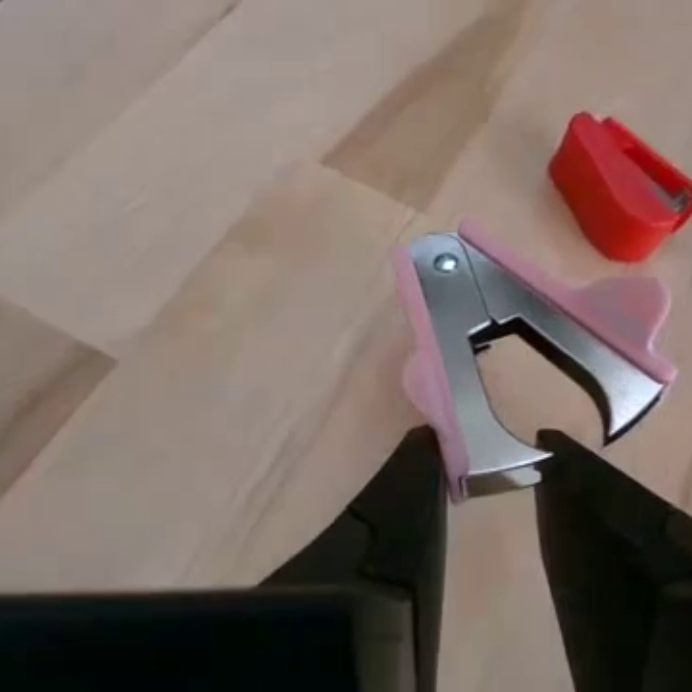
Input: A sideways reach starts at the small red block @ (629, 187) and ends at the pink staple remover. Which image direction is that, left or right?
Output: Left.
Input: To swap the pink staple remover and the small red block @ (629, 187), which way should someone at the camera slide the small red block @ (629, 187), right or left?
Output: Left.
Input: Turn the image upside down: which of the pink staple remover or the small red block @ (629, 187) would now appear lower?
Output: The small red block.
